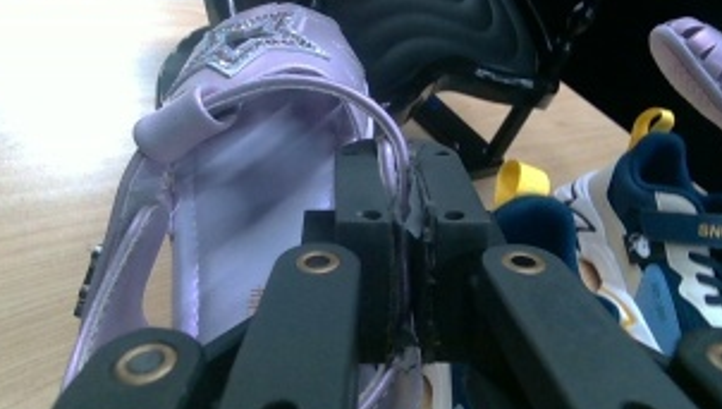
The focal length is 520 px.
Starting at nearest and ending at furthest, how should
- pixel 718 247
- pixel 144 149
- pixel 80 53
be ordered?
1. pixel 144 149
2. pixel 718 247
3. pixel 80 53

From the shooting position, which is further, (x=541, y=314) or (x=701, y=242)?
(x=701, y=242)

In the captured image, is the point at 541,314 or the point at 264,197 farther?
the point at 264,197

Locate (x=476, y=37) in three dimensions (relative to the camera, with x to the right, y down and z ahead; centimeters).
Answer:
(8.2, -11.9, 36.5)

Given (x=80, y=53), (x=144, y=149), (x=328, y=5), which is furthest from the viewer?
(x=80, y=53)

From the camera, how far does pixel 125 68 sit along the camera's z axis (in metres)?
0.395

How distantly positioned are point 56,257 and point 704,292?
38.4 cm

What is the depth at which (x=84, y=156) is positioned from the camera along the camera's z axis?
31.7 centimetres

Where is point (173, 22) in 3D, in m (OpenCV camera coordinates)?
(-0.172, -0.167, 0.468)

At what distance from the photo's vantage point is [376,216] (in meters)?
0.088

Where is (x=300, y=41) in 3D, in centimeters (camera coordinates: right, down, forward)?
(-1.7, -4.5, 14.1)

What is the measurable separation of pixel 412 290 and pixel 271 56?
7.4cm

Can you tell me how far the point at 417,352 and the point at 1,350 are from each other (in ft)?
0.698

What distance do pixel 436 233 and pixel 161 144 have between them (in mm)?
67

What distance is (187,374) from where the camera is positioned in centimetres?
5.8

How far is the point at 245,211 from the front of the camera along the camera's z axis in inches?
4.95

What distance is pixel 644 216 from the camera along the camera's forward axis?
35.5 cm

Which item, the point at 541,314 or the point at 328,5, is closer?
the point at 541,314

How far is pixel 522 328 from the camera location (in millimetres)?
63

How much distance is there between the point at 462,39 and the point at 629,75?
0.934 meters

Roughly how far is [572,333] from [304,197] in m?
0.082

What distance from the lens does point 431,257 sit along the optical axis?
86 mm

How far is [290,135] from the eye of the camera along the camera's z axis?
5.19 inches
